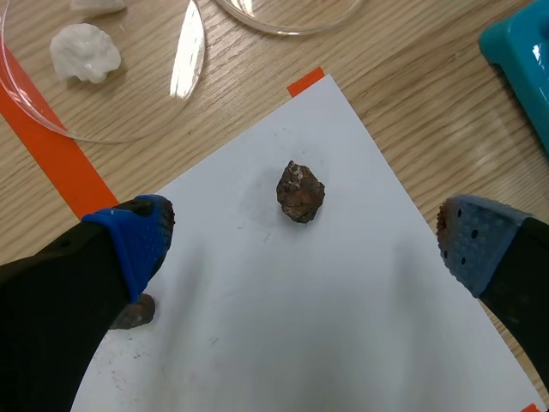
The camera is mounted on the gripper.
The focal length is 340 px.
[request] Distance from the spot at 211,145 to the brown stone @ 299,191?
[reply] ~5.0cm
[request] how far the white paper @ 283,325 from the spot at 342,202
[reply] ~6.7cm
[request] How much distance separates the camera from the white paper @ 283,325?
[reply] ~16.6cm
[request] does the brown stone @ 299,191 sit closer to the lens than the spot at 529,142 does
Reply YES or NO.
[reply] YES
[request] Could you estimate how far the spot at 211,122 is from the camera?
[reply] ~16.0cm
